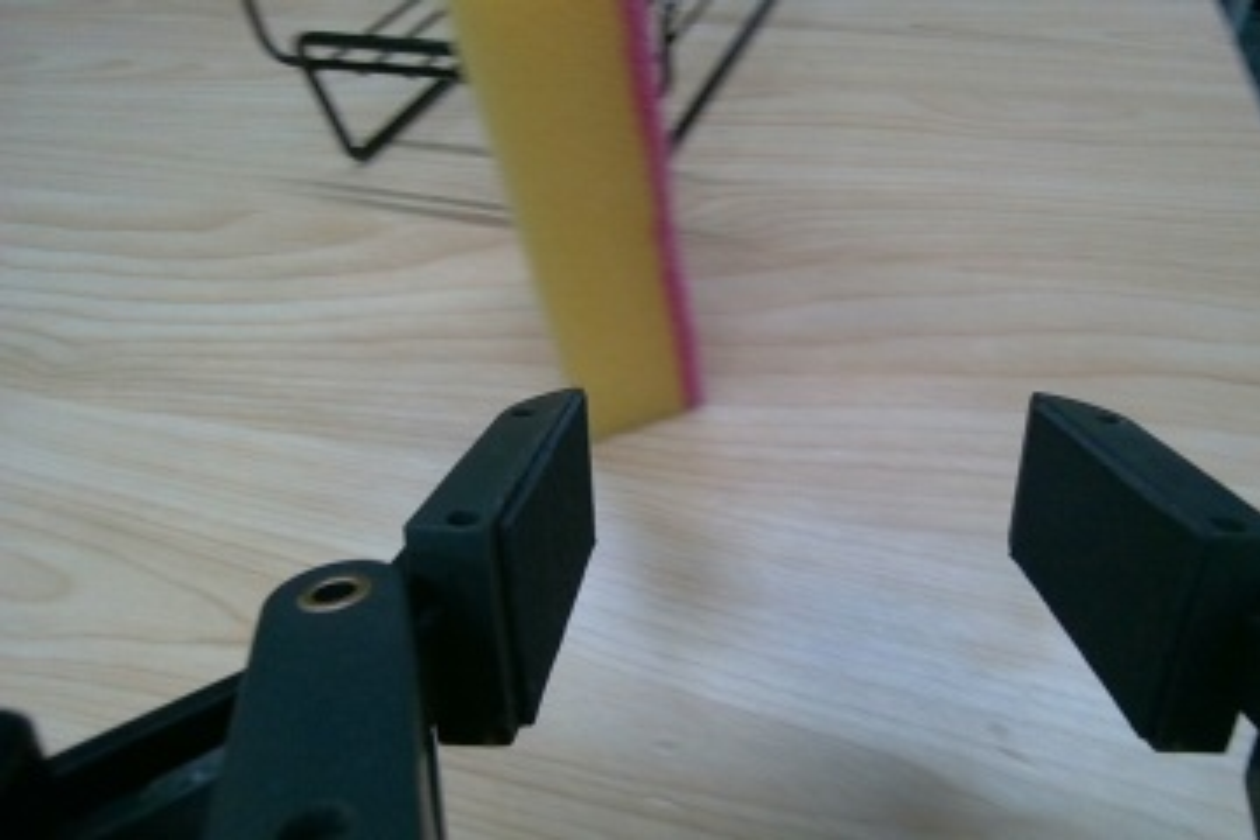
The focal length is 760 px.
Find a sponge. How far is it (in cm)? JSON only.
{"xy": [554, 54], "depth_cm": 11.4}
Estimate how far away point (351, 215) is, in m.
0.247
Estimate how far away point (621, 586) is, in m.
0.157
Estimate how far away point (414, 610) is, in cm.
7.0
